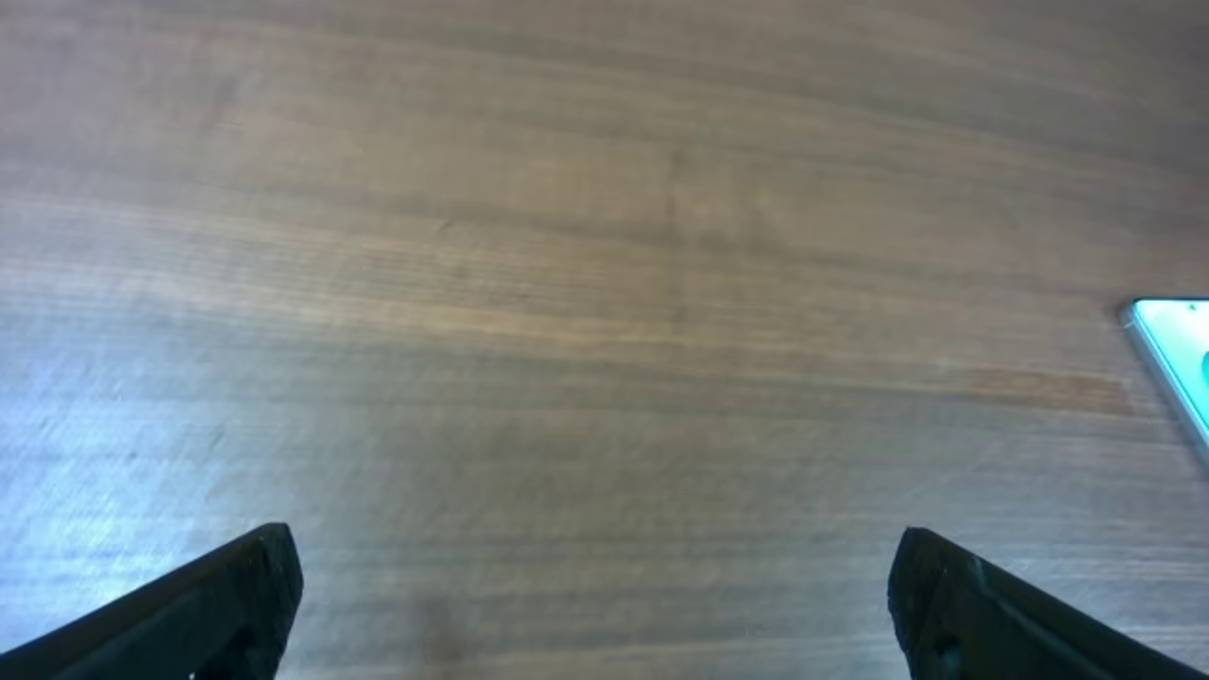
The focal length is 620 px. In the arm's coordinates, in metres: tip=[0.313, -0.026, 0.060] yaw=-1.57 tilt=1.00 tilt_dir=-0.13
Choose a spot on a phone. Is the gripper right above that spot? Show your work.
Phone: pixel (1164, 322)
Spot straight below the gripper: (540, 612)
Error right in the picture ≈ 0.259 m
Error up in the picture ≈ 0.123 m
Picture right, in the arm's axes = (cos(yaw), sin(yaw)) = (cos(-1.57), sin(-1.57)) = (0.001, -1.000)
Picture up, in the arm's axes = (-sin(yaw), cos(yaw)) = (1.000, 0.001)
Move = error right * picture right + error up * picture up = 0.259 * (0.001, -1.000) + 0.123 * (1.000, 0.001) = (0.123, -0.259) m
Target = tip + move = (0.313, -0.026) + (0.123, -0.259) = (0.436, -0.285) m
Distance to move = sqrt(0.123^2 + (-0.259)^2) = 0.287 m
Lined up (within 0.02 m)? 0.287 >= 0.02, so no
